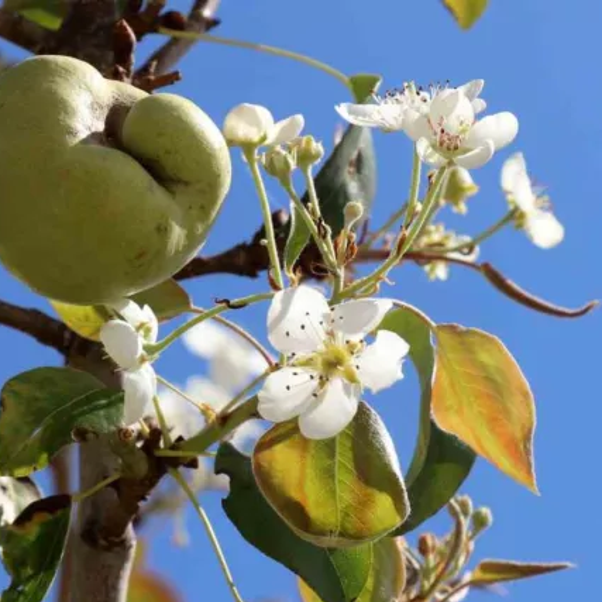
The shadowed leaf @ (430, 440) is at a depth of 54.5cm.
